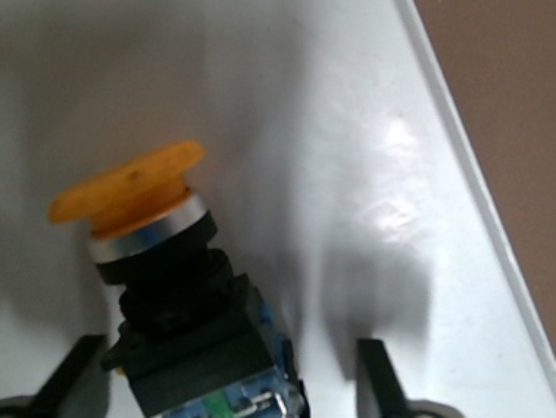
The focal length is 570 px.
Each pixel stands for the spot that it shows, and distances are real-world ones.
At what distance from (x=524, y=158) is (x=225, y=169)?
0.089 m

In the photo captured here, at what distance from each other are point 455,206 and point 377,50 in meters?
0.050

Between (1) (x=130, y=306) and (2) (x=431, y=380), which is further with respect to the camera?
(2) (x=431, y=380)

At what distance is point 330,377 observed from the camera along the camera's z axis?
0.175 meters

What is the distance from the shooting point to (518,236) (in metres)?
0.173

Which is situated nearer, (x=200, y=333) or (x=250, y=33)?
(x=200, y=333)

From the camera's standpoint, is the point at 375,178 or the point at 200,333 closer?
the point at 200,333

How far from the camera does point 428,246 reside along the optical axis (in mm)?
168

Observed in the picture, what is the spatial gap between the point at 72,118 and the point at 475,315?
13.1 cm

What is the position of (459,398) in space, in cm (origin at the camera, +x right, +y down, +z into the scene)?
(5.5, 5.7, 17.8)

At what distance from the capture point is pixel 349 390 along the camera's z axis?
6.93 inches

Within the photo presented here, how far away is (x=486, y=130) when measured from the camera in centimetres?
16.7

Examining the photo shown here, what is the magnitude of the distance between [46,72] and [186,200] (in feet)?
0.200

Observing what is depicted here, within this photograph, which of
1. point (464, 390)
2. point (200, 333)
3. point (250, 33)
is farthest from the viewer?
point (464, 390)

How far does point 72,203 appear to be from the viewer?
12.9cm

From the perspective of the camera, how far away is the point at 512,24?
162 mm

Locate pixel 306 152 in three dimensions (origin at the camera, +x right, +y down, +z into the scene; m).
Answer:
(0.008, -0.016, 0.162)

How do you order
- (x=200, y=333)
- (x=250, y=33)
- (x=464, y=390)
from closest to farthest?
(x=200, y=333) → (x=250, y=33) → (x=464, y=390)

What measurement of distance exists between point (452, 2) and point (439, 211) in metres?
0.060

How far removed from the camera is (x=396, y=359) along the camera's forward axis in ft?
0.571

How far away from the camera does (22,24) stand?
0.506 ft

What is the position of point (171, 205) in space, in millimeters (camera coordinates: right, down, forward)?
(-25, -1, 132)

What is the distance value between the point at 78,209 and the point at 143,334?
0.035m
